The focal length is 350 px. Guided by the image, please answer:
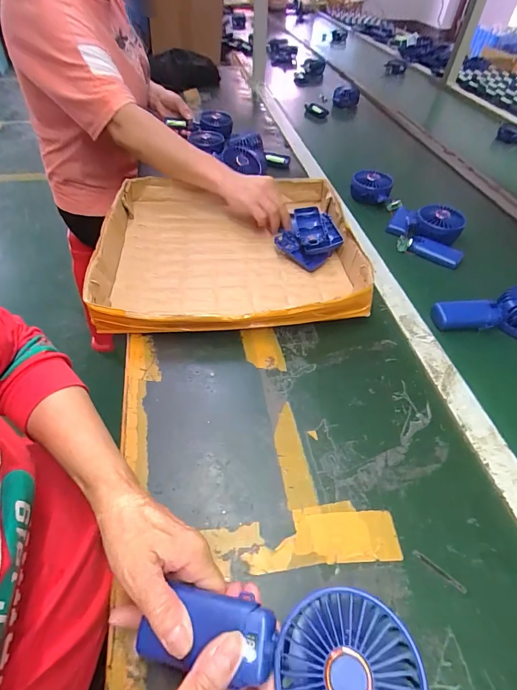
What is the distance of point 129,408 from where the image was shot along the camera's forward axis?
42.3cm

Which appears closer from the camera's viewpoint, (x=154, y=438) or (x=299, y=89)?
(x=154, y=438)

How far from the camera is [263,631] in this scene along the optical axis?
0.769 ft

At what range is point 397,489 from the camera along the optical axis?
38.2 cm

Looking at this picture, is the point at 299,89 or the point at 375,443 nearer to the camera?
the point at 375,443

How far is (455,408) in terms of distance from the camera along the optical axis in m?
0.442

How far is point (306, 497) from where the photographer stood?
14.66 inches

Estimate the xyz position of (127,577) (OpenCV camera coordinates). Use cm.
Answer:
(-9.1, 16.2, 24.5)

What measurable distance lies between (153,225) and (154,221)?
0.043 ft

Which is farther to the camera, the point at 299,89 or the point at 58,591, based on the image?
the point at 299,89

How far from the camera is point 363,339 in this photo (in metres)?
0.512

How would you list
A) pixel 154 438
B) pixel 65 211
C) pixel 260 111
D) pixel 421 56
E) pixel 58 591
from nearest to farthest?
1. pixel 58 591
2. pixel 154 438
3. pixel 65 211
4. pixel 260 111
5. pixel 421 56

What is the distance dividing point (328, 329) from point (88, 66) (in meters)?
0.590

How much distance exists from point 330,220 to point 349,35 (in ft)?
5.397

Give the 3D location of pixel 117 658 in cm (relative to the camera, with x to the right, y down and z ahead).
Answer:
(-11.3, 25.1, 28.2)

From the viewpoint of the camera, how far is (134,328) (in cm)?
48.0

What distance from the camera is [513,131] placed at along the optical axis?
985 mm

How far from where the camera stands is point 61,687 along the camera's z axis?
0.990 feet

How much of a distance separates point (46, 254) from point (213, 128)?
4.474 feet

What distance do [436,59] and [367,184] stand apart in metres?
1.228

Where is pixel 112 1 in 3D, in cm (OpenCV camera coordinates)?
(-32.1, -75.3, 77.4)

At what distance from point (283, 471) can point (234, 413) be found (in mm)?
90

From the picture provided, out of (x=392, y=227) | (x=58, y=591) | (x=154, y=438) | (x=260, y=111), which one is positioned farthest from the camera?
(x=260, y=111)
